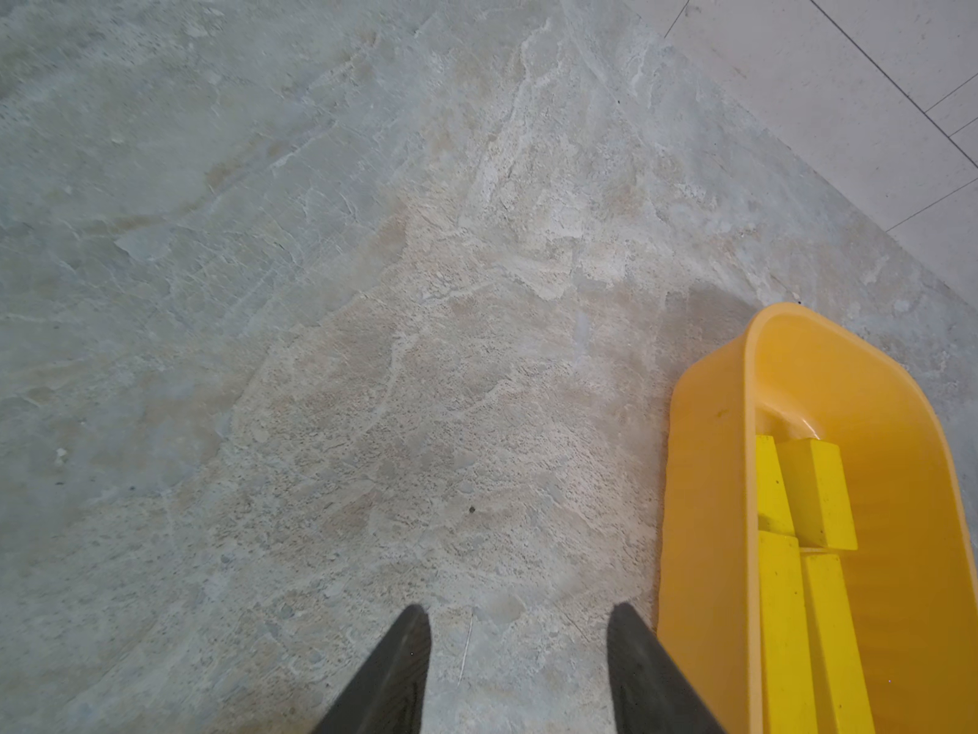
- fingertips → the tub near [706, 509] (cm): 12
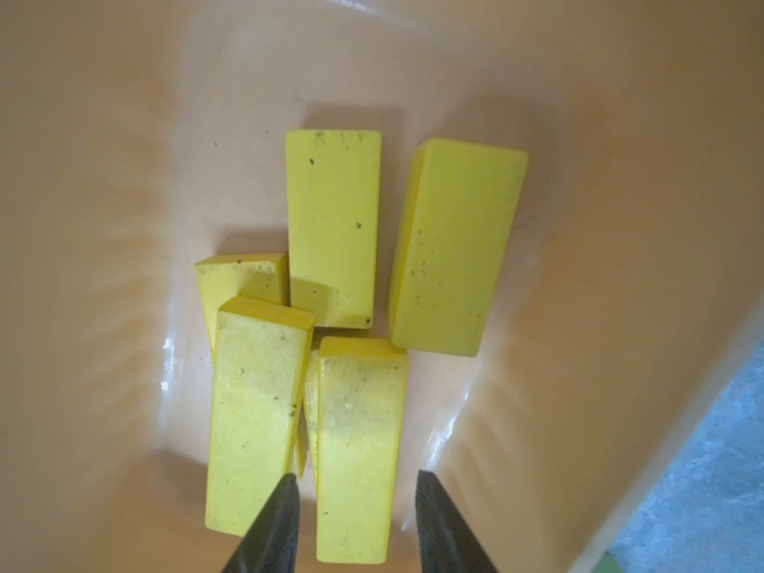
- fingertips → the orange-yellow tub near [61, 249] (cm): 10
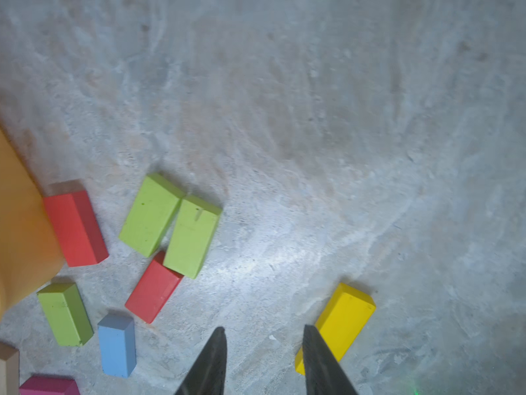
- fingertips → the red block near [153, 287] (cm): 14
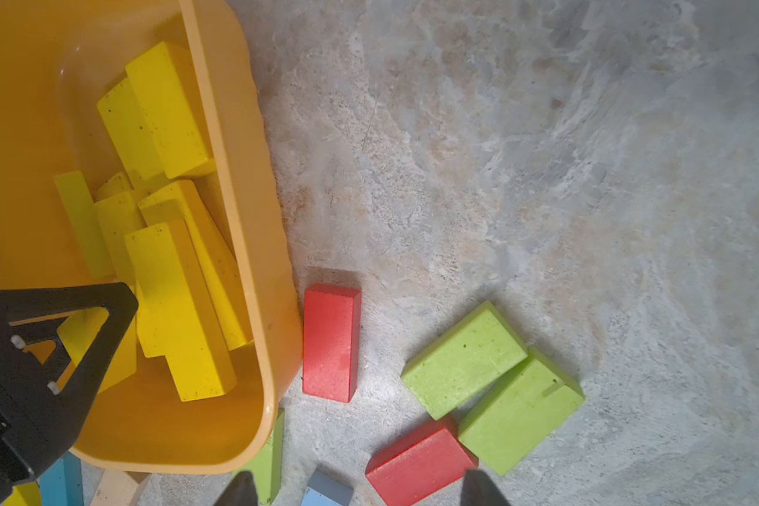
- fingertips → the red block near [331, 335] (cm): 14
